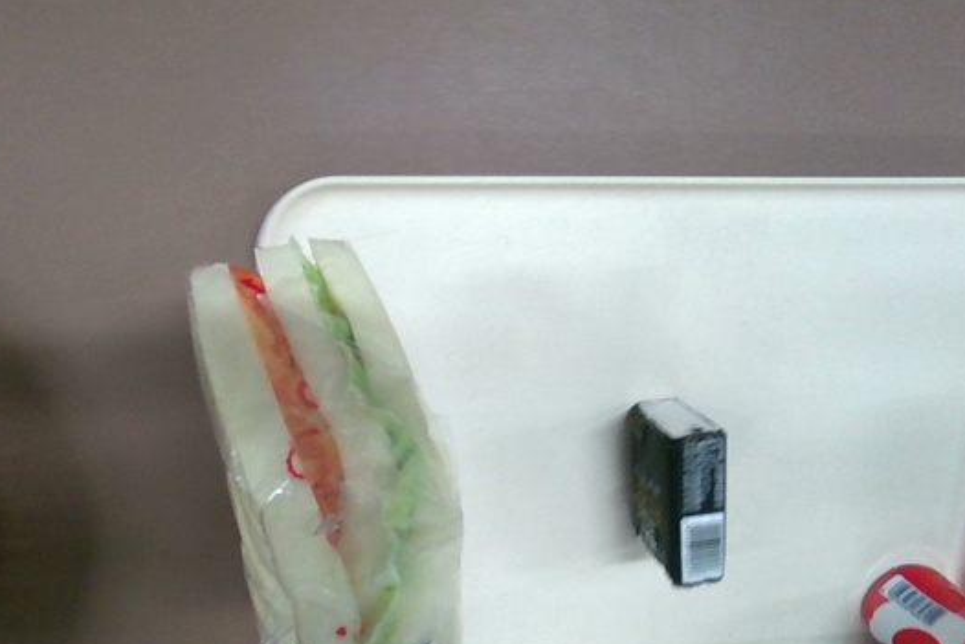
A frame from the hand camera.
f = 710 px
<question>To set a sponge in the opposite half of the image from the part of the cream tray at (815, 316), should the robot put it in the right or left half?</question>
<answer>Left</answer>
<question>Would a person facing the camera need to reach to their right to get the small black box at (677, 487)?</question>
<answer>No</answer>
